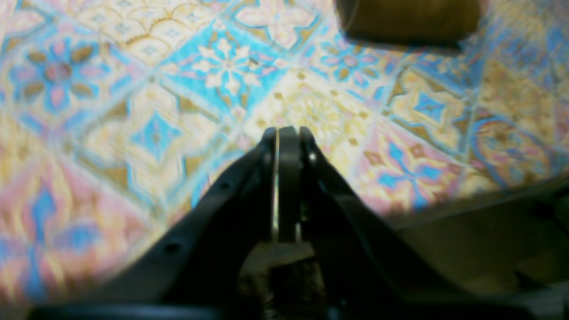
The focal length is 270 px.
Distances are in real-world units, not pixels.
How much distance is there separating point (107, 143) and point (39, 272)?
84 millimetres

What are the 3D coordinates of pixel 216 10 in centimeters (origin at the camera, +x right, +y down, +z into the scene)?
(-6.8, -15.0, 26.7)

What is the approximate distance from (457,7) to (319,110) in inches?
7.24

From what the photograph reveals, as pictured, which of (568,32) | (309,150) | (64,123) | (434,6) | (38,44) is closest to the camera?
(309,150)

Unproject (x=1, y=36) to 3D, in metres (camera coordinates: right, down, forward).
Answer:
(-0.224, -0.098, 0.208)

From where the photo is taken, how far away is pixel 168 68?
0.223 metres

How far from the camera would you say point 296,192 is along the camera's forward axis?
0.098 metres

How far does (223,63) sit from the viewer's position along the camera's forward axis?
0.237m

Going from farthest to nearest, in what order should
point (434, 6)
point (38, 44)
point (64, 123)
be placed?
point (434, 6)
point (38, 44)
point (64, 123)

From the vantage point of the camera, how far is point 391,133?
235mm

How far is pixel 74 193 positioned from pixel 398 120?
0.254 m

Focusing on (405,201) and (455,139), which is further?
(455,139)

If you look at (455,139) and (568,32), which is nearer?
(455,139)

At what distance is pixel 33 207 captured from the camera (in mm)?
158

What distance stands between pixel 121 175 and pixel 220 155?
66mm

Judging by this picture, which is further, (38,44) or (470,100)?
(470,100)

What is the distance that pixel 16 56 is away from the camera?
202mm

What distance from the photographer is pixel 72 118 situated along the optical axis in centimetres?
18.7

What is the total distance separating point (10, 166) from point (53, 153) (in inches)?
0.92

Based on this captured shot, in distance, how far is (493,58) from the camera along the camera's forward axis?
0.315 m

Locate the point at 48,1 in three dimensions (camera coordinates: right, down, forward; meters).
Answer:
(-0.208, -0.140, 0.233)

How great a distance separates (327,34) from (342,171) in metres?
0.160

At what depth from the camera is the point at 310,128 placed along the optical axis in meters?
0.222
